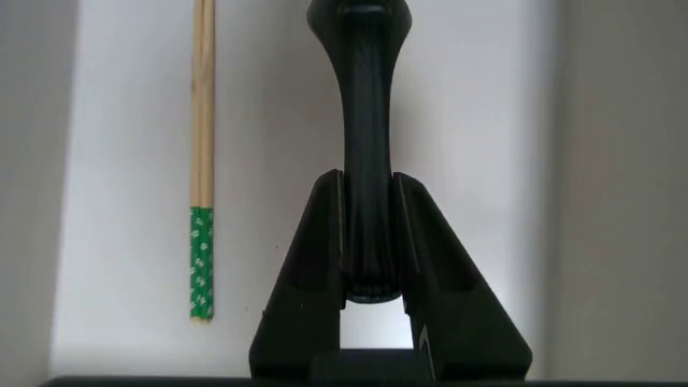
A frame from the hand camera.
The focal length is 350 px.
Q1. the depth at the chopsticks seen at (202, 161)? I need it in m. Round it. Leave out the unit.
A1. 0.24

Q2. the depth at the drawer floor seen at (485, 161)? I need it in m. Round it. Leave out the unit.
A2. 0.25

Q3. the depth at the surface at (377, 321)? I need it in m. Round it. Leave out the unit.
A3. 0.22

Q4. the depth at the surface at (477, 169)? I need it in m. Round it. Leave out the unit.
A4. 0.25

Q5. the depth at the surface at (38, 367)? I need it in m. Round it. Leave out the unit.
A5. 0.23

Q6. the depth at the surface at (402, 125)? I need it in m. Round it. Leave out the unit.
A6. 0.25

